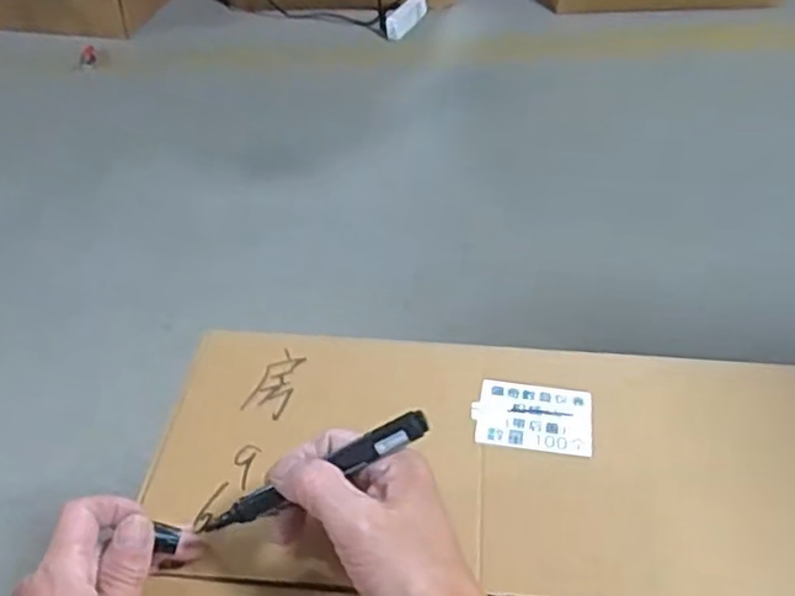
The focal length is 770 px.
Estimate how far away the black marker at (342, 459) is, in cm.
41.7
